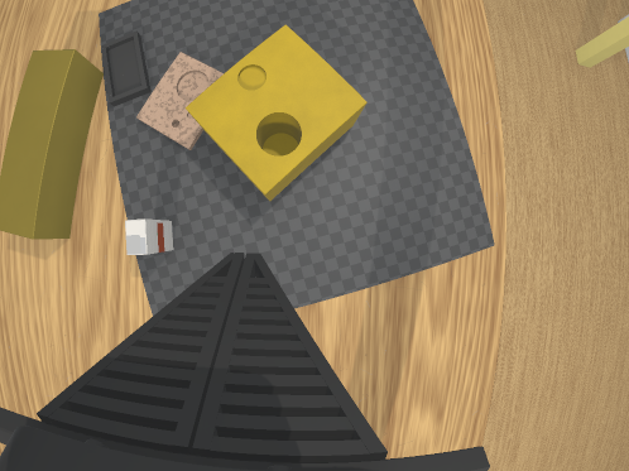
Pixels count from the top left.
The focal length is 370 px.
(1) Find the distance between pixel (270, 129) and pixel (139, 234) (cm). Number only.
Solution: 15.9
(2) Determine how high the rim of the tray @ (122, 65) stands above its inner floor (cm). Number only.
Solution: 0.8
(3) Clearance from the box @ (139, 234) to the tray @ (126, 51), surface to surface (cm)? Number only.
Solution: 14.5
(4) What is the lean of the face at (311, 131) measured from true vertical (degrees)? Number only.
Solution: 90
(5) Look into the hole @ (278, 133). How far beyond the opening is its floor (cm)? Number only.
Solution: 7.2
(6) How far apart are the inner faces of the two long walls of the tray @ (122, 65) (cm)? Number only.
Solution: 3.8
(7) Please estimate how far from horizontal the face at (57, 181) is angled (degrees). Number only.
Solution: 90
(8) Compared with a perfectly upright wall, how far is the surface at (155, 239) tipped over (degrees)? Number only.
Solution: 0
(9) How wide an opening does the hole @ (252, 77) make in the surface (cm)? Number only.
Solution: 2.6
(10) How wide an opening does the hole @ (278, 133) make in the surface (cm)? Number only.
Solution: 3.9
